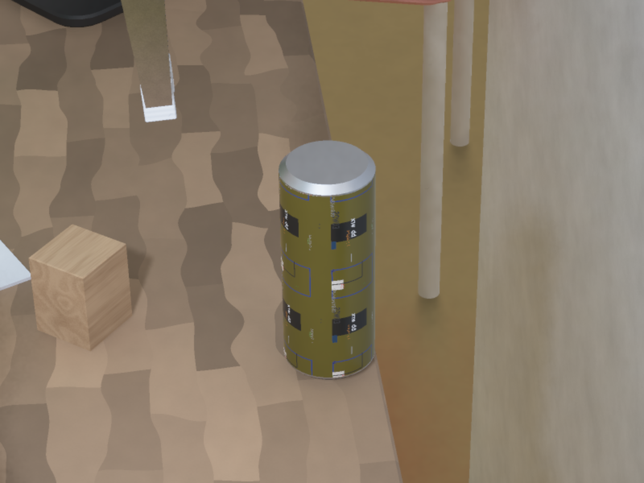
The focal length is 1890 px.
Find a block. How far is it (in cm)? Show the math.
Pixel: (80, 286)
Opposite edges: (74, 224), (86, 348)
Size in the image = sqrt((86 - 74)**2 + (348 - 224)**2) = 125 px
True size ~ 7.4 cm
Distance = focal length * true size / size in the image = 1890 * 7.4 / 125 = 111.9 cm
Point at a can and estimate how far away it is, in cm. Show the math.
Pixel: (328, 258)
Opposite edges: (327, 141), (327, 379)
Size in the image = 379 - 141 = 238 px
True size ~ 13.9 cm
Distance = focal length * true size / size in the image = 1890 * 13.9 / 238 = 110.4 cm
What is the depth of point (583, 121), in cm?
144.6
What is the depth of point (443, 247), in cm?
257.4
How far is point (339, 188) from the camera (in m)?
1.012
